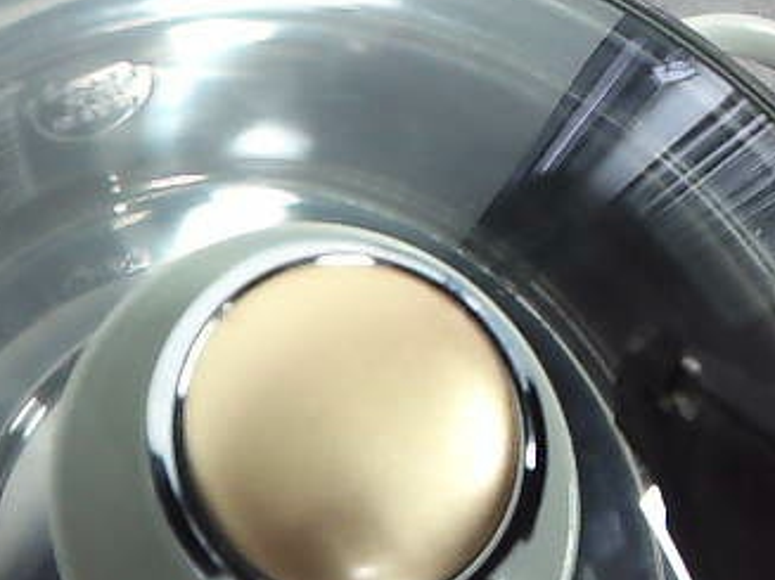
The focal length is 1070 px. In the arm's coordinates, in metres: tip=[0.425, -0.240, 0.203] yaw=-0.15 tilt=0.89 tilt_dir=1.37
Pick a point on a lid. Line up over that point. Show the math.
Lid: pixel (95, 98)
Going straight down, the gripper lands at: (263, 369)
Offset right in the image ≈ -0.031 m
Offset up in the image ≈ 0.078 m
Image right, in the arm's axes = (cos(yaw), sin(yaw)) = (cos(-0.15), sin(-0.15)) = (0.989, -0.149)
Image up, in the arm's axes = (-sin(yaw), cos(yaw)) = (0.149, 0.989)
Move = offset right × image right + offset up × image up = -0.031 × (0.989, -0.149) + 0.078 × (0.149, 0.989) = (-0.019, 0.082) m
Target = tip + move = (0.425, -0.240) + (-0.019, 0.082) = (0.406, -0.158) m
Distance to move = √((-0.019)² + 0.082²) = 0.084 m
Lined up before the move (within 0.02 m)? 0.084 ≥ 0.02, so no
